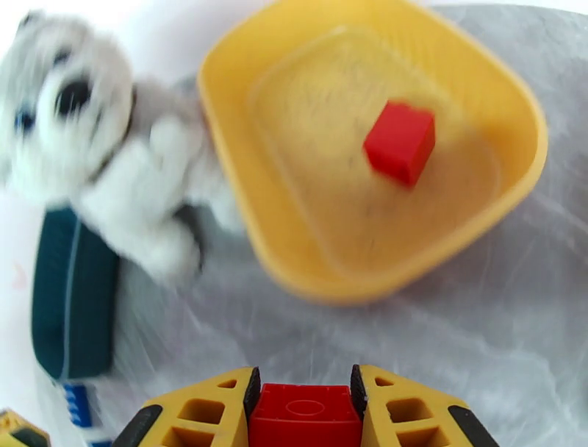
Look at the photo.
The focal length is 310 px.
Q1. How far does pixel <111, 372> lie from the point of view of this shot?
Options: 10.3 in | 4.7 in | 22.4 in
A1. 10.3 in

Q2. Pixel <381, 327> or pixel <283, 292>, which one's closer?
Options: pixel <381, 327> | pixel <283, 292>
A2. pixel <381, 327>

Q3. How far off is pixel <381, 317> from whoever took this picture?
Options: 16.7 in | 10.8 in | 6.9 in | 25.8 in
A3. 6.9 in

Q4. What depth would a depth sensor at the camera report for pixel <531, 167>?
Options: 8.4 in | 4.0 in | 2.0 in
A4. 4.0 in

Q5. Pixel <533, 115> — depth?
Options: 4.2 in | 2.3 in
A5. 4.2 in

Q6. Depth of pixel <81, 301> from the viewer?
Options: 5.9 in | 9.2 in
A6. 9.2 in

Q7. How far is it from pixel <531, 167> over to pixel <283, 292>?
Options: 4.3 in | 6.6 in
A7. 6.6 in

